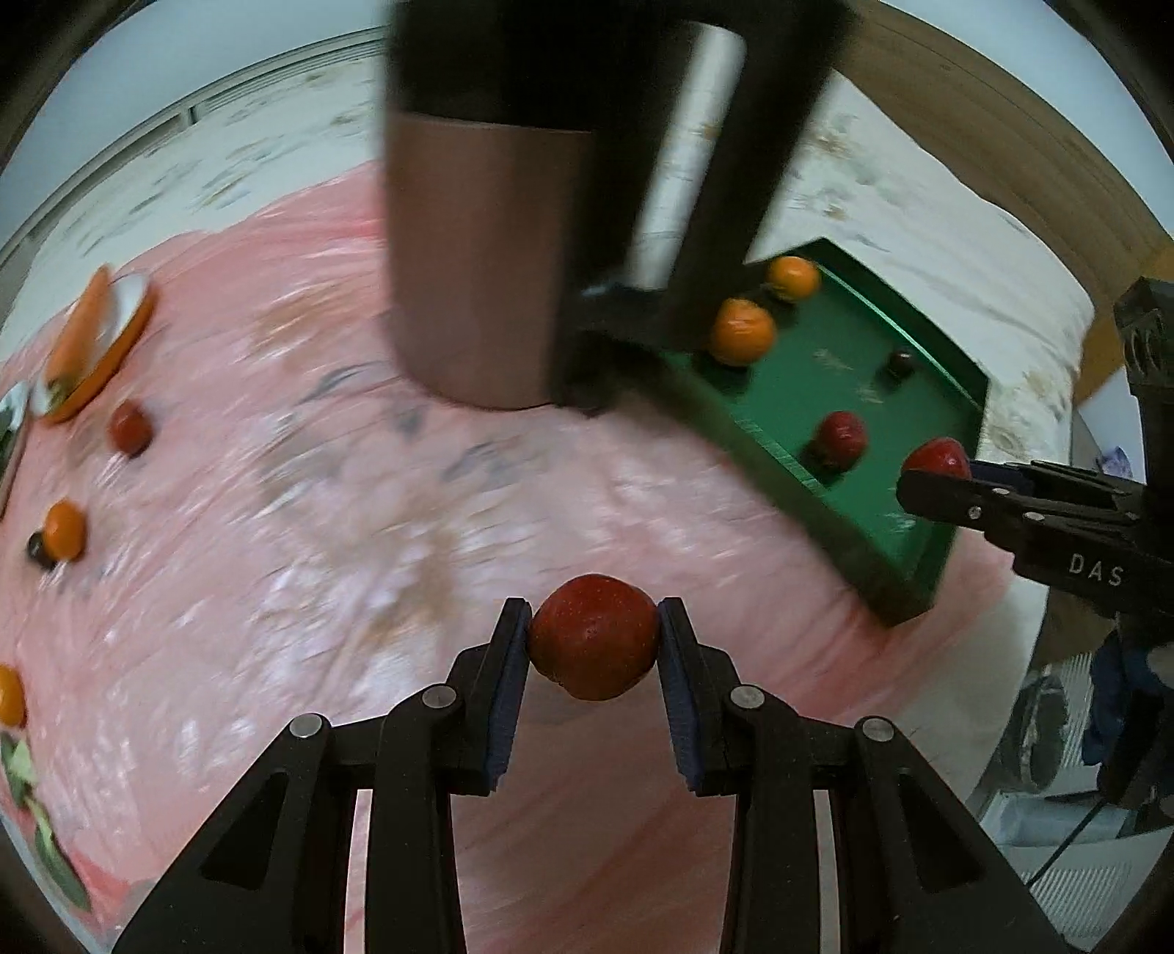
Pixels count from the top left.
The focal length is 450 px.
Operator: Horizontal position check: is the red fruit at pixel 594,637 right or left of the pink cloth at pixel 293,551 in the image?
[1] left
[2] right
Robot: 2
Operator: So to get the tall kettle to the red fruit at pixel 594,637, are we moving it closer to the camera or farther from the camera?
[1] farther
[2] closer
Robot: 2
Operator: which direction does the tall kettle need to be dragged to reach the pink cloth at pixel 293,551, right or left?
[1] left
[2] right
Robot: 1
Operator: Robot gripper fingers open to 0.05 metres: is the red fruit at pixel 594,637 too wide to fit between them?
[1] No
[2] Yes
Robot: 1
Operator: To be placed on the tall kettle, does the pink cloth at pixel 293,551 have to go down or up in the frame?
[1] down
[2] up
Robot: 2
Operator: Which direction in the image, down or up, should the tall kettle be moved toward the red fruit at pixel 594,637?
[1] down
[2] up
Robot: 1
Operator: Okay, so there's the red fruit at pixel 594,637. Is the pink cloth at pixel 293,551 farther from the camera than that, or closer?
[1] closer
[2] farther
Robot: 2
